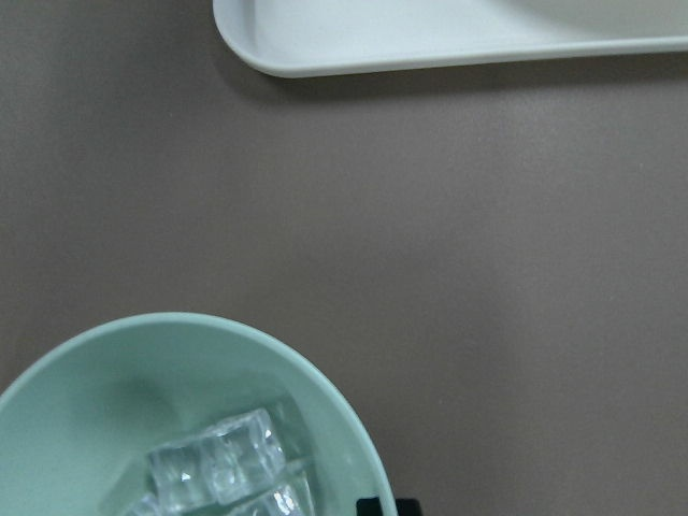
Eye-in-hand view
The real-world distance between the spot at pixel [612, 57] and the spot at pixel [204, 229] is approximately 185 mm.
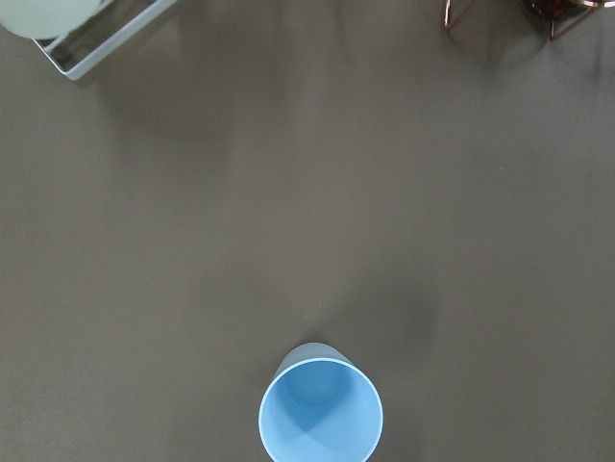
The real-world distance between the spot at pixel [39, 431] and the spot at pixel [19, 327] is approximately 83 mm.
